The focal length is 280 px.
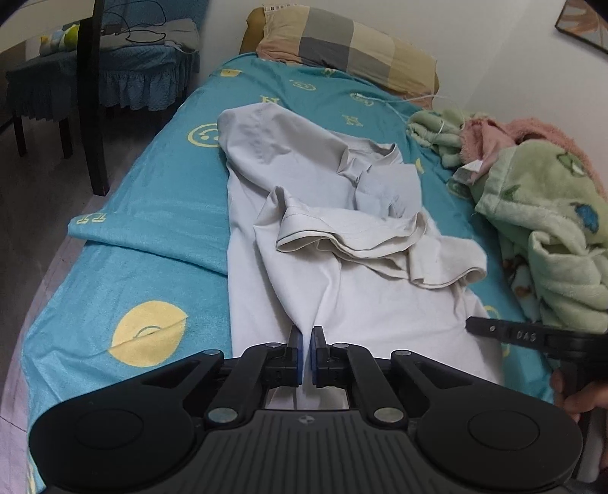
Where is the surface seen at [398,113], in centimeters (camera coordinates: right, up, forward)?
(27.7, 46.5, 75.2)

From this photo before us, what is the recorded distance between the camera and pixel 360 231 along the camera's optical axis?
0.25 meters

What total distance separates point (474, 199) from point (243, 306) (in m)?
0.59

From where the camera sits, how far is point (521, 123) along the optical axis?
512mm

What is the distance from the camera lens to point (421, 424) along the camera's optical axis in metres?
0.06

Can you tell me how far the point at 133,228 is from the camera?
0.23 meters

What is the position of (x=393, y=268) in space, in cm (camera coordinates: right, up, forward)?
(8.0, -0.3, 25.9)

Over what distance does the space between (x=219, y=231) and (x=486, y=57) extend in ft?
5.12

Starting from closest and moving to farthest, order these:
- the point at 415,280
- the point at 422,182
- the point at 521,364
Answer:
the point at 415,280
the point at 521,364
the point at 422,182

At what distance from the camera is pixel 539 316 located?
1.204 feet

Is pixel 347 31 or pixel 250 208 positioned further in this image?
pixel 347 31

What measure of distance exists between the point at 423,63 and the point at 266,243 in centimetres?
116.9

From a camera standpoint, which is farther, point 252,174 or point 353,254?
point 252,174

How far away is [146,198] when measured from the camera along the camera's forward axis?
0.913ft

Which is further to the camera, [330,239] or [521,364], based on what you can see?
[521,364]

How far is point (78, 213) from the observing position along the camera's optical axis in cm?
67.3

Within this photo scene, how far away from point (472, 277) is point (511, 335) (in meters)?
0.09

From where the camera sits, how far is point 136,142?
94.5 cm

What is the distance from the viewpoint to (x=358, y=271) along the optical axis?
0.25 metres

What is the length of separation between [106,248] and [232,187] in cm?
15.0

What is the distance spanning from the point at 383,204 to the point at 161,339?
0.866ft

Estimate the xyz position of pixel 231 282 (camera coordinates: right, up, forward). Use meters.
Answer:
(-0.060, -0.014, 0.221)

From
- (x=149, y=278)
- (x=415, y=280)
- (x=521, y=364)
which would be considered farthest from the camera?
(x=521, y=364)
